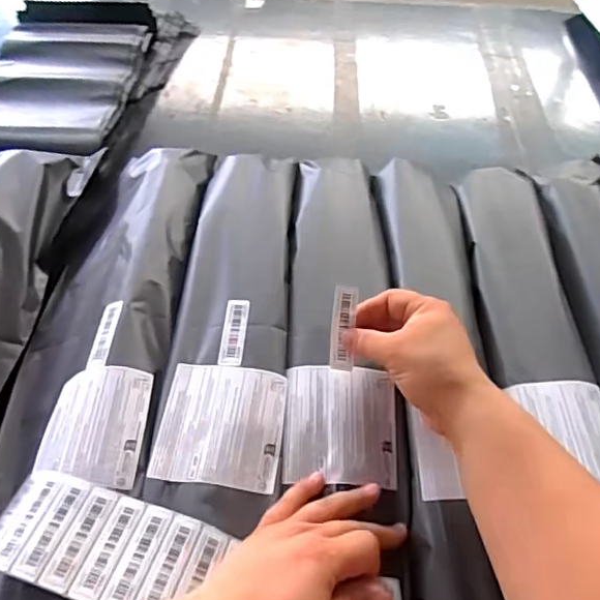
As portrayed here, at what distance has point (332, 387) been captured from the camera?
499 mm

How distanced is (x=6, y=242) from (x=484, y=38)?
886 mm

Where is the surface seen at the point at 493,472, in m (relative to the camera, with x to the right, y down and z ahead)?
(0.121, 0.107, 0.366)

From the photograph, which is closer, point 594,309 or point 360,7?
point 594,309

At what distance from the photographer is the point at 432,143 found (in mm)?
844

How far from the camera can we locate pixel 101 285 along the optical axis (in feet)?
1.92

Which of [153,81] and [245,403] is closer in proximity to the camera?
[245,403]

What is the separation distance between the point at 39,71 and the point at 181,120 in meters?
0.23

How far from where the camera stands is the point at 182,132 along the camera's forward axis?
2.845 feet

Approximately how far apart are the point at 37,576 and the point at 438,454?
0.29 metres

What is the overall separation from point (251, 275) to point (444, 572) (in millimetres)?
303

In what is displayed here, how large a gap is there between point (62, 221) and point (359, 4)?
79.9 cm

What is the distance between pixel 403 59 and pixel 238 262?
2.065 ft

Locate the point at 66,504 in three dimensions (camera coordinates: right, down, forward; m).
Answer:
(-0.168, 0.147, 0.430)

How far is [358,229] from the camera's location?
0.62 m

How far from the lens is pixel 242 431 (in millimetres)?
471

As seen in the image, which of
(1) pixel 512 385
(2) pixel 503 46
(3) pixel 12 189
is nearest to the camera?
(1) pixel 512 385

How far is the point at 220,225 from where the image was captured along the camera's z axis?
24.22 inches

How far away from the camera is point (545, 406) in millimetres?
488

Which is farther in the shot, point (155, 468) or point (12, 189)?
point (12, 189)

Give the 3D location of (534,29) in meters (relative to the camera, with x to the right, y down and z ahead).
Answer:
(0.450, -0.520, 1.095)

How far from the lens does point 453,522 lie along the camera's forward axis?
1.383 ft

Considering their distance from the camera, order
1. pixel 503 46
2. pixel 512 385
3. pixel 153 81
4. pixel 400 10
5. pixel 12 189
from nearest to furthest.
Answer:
pixel 512 385 → pixel 12 189 → pixel 153 81 → pixel 503 46 → pixel 400 10
